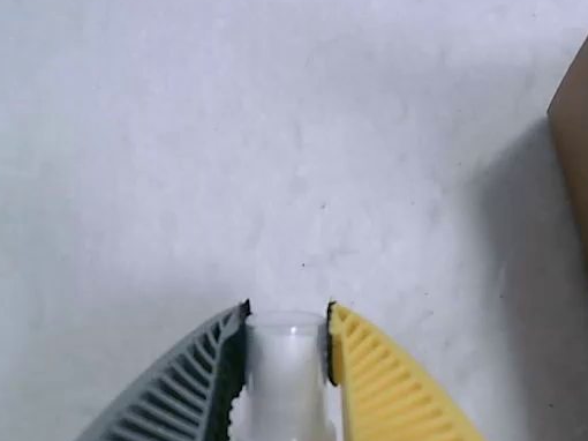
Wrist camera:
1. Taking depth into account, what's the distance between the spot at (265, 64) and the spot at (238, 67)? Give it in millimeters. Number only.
12
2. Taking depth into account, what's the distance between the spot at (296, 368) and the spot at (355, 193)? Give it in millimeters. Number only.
89
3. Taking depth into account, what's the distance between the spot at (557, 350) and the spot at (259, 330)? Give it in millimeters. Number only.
101
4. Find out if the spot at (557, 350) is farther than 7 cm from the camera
Yes.
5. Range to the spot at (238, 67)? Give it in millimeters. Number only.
223
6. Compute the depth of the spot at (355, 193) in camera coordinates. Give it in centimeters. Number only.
19.4
